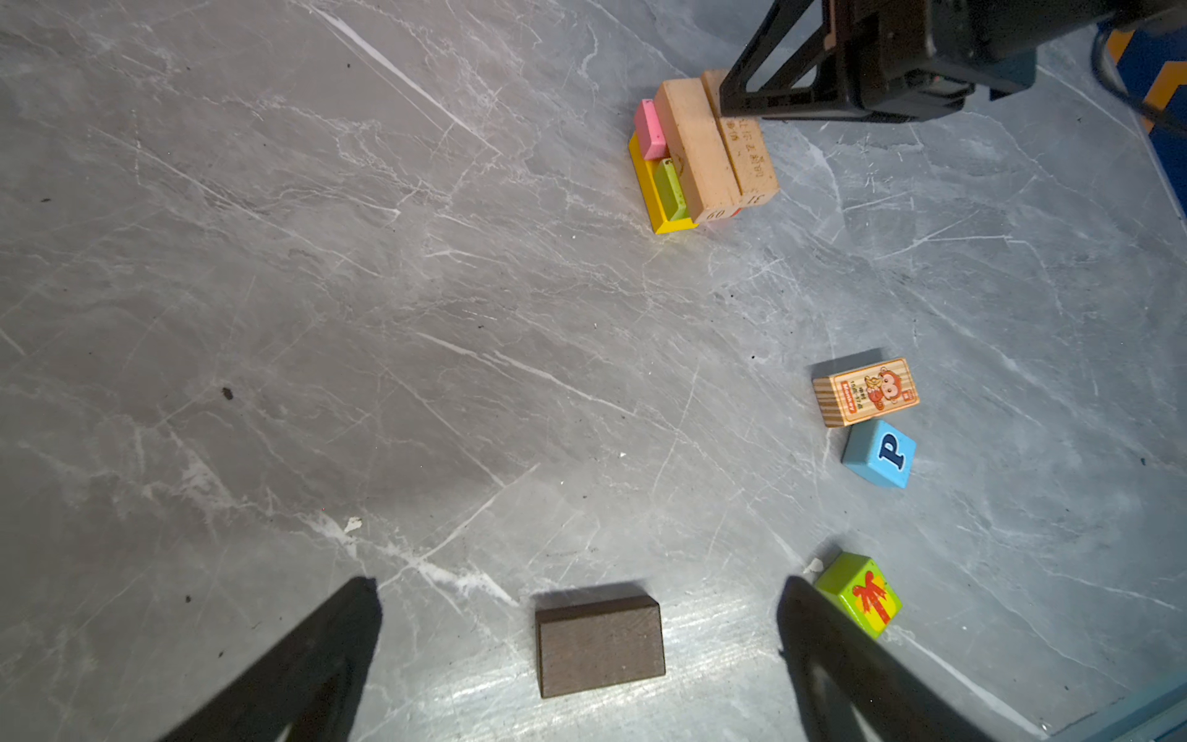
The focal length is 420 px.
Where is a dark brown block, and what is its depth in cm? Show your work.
Position in the image: (599, 642)
Opposite edges: (538, 655), (661, 636)
Apparent size = sqrt((661 - 538)**2 + (655 - 636)**2) = 124 px
True size ~ 5.9 cm
Distance = focal length * true size / apparent size = 420 * 5.9 / 124 = 20.0 cm
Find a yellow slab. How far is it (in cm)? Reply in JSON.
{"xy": [645, 166], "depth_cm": 25.8}
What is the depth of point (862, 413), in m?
0.250
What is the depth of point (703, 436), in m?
0.242
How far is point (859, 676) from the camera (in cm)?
7.1
